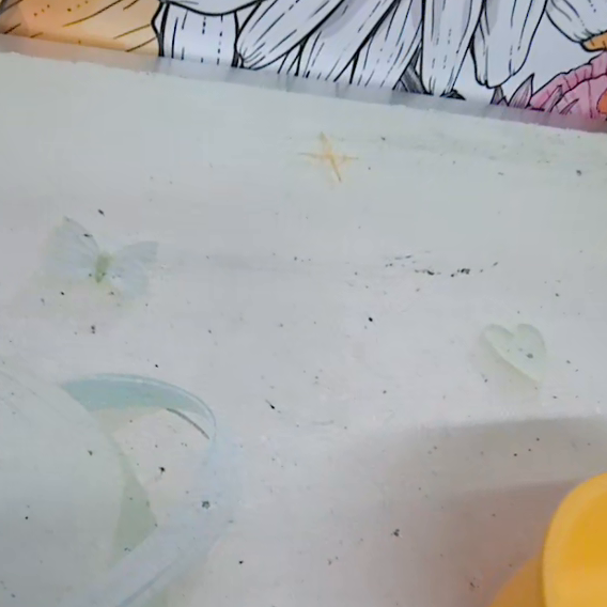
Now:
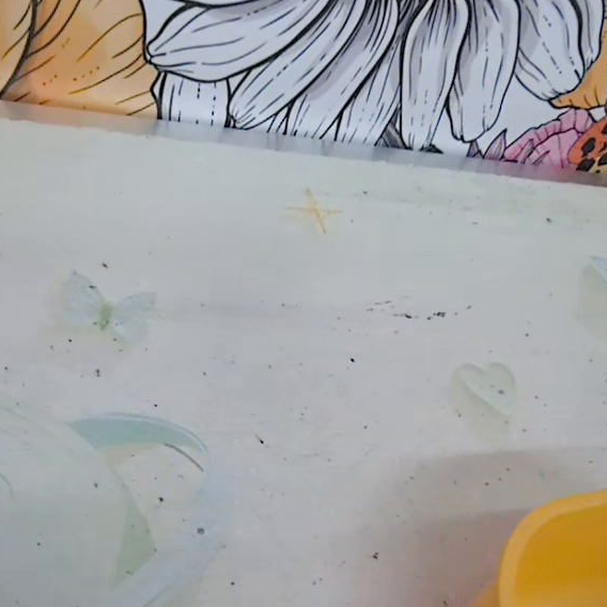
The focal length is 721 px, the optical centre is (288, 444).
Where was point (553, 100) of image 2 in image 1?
[585, 42]
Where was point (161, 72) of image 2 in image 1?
[163, 2]
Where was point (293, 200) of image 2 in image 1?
[306, 145]
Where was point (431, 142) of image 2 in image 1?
[453, 87]
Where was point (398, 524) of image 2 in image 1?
[420, 498]
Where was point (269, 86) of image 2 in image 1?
[281, 20]
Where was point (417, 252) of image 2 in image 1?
[439, 204]
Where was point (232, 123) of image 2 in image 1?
[239, 62]
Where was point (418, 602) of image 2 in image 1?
[442, 583]
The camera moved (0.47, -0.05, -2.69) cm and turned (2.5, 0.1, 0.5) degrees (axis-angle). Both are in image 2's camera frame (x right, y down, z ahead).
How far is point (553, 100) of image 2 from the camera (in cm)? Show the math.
In image 1: (585, 42)
Lens distortion: small, but non-square pixels can throw off triangulation
Estimated depth ≈ 52.4 cm
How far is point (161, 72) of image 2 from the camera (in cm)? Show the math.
In image 1: (163, 2)
Lens distortion: small, but non-square pixels can throw off triangulation
Estimated depth ≈ 43.6 cm
